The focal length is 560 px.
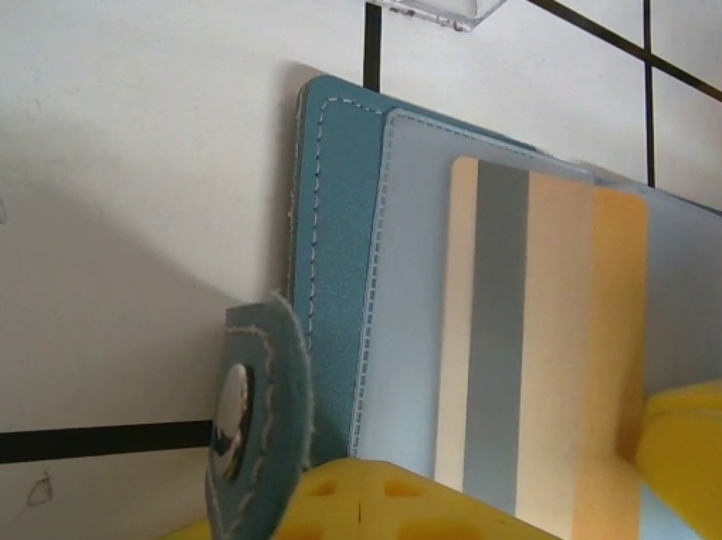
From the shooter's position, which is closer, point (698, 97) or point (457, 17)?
point (457, 17)

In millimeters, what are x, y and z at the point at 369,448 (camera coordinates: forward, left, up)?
(94, -1, -30)

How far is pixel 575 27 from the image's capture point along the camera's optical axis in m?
0.148

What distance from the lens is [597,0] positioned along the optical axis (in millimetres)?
155

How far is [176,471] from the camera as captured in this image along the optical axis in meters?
0.082

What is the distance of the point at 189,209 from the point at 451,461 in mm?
64

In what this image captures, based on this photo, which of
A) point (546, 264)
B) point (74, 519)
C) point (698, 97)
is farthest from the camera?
point (698, 97)

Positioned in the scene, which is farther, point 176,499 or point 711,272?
point 711,272

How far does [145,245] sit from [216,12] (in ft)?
0.133

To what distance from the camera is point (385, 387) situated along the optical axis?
3.81 inches

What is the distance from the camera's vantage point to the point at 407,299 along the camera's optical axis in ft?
0.330

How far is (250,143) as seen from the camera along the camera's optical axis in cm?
9.4

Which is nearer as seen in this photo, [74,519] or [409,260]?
[74,519]

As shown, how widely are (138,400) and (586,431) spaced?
9.4 cm

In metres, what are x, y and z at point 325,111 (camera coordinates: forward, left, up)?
(0.095, 0.006, 0.027)

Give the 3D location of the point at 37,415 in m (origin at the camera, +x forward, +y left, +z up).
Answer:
(0.073, 0.043, -0.019)

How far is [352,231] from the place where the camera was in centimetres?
9.6

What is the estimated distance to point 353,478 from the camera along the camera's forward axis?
0.269ft

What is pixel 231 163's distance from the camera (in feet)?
0.300

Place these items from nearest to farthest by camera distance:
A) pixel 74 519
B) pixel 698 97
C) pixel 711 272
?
pixel 74 519 < pixel 711 272 < pixel 698 97

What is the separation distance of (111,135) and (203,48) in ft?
0.070

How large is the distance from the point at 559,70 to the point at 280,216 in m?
0.090
